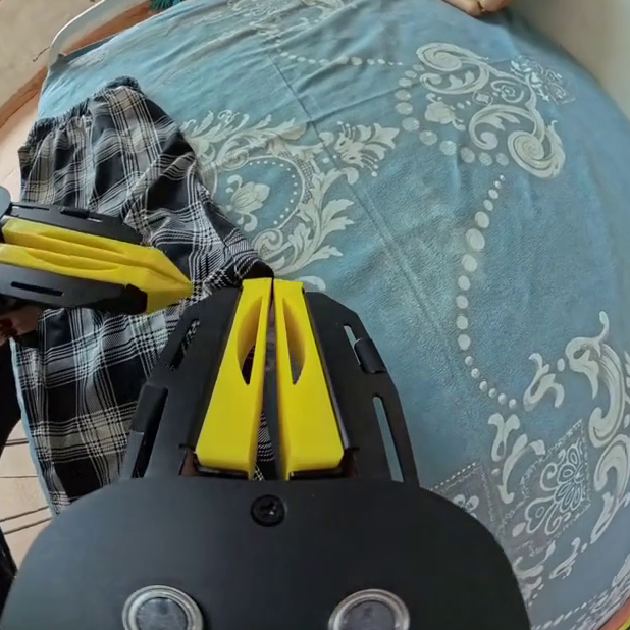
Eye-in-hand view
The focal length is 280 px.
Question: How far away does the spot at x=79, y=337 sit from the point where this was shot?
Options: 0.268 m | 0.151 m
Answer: 0.268 m

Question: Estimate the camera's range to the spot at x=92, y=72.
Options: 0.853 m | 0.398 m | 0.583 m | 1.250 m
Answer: 0.398 m

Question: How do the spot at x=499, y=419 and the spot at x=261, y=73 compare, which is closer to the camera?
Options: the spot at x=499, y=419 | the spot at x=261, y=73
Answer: the spot at x=499, y=419

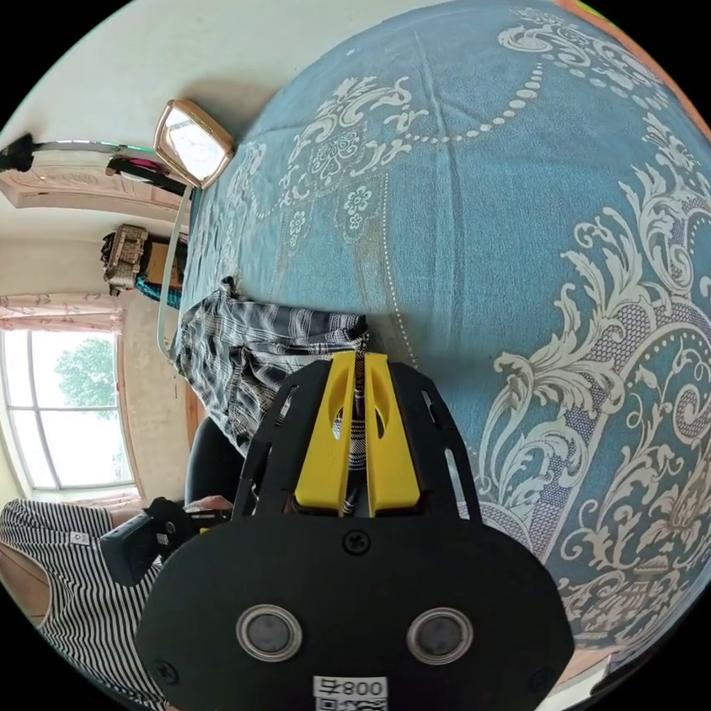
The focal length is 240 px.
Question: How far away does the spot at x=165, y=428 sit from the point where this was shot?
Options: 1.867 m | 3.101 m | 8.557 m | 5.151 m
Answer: 3.101 m

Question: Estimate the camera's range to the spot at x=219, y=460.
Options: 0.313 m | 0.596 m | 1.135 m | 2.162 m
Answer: 0.596 m

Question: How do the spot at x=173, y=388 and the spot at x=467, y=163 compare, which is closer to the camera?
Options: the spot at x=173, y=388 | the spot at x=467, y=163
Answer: the spot at x=467, y=163

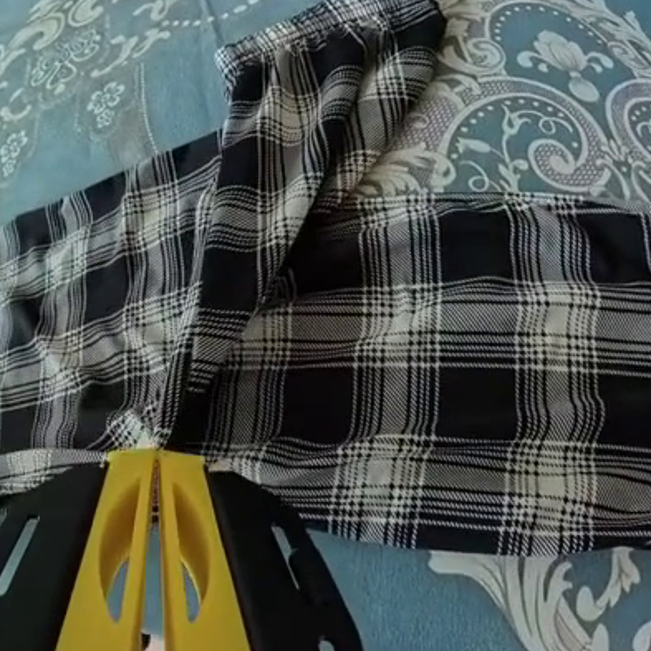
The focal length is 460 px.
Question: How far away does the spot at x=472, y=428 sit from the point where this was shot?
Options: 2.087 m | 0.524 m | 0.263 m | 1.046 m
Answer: 0.263 m

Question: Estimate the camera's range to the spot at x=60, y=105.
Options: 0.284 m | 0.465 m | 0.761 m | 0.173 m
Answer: 0.465 m

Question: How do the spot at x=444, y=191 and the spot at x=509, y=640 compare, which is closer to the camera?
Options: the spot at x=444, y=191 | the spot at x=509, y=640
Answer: the spot at x=509, y=640

